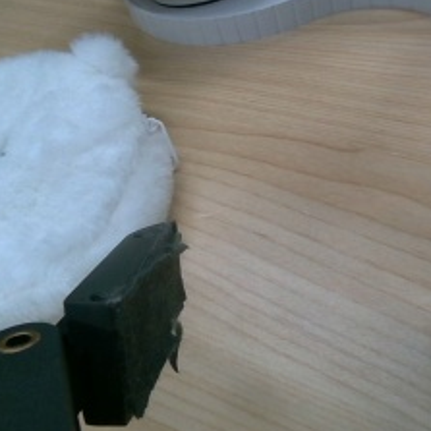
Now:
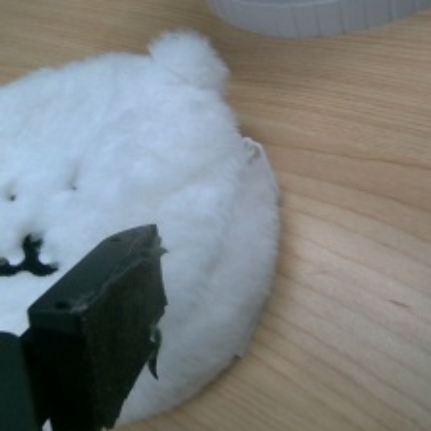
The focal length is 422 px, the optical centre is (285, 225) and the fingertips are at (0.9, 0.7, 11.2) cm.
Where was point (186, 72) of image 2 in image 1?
[101, 64]
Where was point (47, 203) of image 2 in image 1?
out of view
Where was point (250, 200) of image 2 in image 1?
[147, 159]
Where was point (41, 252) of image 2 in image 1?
out of view
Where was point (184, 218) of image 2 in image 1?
[91, 170]
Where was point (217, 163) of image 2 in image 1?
[120, 129]
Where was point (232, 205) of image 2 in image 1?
[131, 161]
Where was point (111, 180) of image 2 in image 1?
[33, 145]
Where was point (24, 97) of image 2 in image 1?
out of view
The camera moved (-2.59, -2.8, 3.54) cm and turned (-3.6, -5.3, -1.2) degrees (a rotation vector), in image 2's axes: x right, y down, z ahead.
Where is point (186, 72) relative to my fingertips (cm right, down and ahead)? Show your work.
Same point in image 1: (101, 64)
Lens distortion: small
With the camera's turn undone = (101, 64) rotated by (3.6, 5.3, 1.2) degrees = (145, 36)
Shift in x = 145 − 186 = -41 px
Pixels from centre = 145 − 285 = -140 px
Depth = (focal length × move right − pixels from centre × move ahead) / shift = (422 × (-2.59) − (-140) × 3.54) / (-41) = (-1092.98 − (-495.6)) / (-41) = -597.38 / (-41) = 14.6 cm
Right of the camera = (x − centre x) × depth / focal length = (186 − 285) × 14.6 / 422 = -3.4 cm
Down from the camera = (y − centre y) × depth / focal length = (72 − 225) × 14.6 / 422 = -5.3 cm
From the fingertips = (right, down, depth) − fingertips = (-3.4, -5.3, 14.6) − (0.9, 0.7, 11.2) = (-4.3, -6.0, 3.4) cm
If I closed now, would that point be between the fingertips? no
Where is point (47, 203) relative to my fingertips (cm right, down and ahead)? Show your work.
Same point in image 1: out of view, so can't triangulate
Depth ≈ 13.1 cm
Right of the camera = (x − centre x) × depth / focal length = (47 − 285) × 13.1 / 422 = -7.4 cm
Down from the camera = (y − centre y) × depth / focal length = (203 − 225) × 13.1 / 422 = -0.7 cm
From the fingertips = (right, down, depth) − fingertips = (-7.4, -0.7, 13.1) − (0.9, 0.7, 11.2) = (-8.3, -1.4, 1.9) cm
If I closed now, would that point be between the fingertips? no
